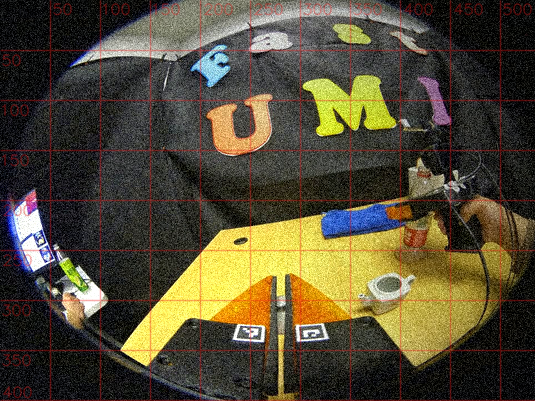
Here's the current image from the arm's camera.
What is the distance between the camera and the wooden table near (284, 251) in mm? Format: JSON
{"value_mm": 470}
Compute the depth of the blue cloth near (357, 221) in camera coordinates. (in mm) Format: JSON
{"value_mm": 488}
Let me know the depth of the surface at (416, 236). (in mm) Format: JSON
{"value_mm": 248}
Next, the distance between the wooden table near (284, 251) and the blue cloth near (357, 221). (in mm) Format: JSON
{"value_mm": 244}
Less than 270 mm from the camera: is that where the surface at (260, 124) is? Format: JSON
{"value": false}
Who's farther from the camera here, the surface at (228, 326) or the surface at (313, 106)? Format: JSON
{"value": "surface at (313, 106)"}
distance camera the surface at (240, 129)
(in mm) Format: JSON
{"value_mm": 679}
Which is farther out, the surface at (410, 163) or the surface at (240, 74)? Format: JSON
{"value": "surface at (240, 74)"}
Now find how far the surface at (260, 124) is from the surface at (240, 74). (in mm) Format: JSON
{"value_mm": 351}
